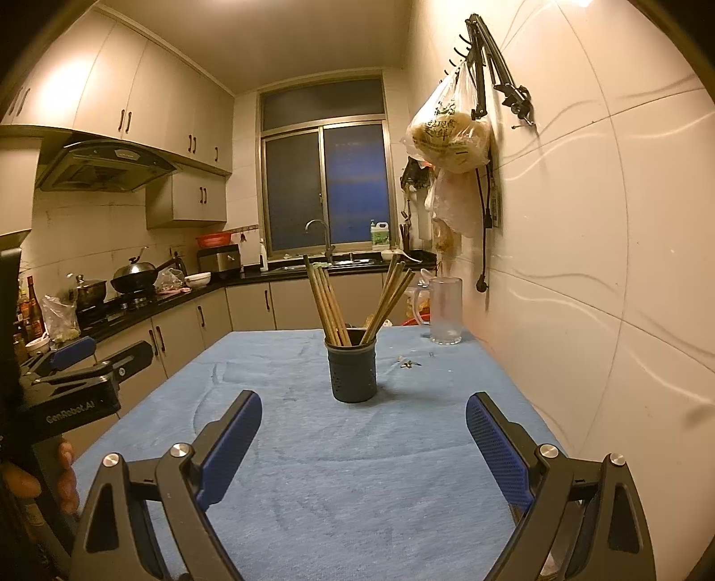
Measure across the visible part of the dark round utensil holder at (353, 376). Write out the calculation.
True size ≈ 12.4 cm
Edge pixels: (350, 328), (351, 402)
Size in the image = √((351 - 350)² + (402 - 328)²) = 74 px
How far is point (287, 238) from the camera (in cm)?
224.8
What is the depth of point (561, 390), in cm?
41.5
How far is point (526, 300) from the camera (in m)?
0.568
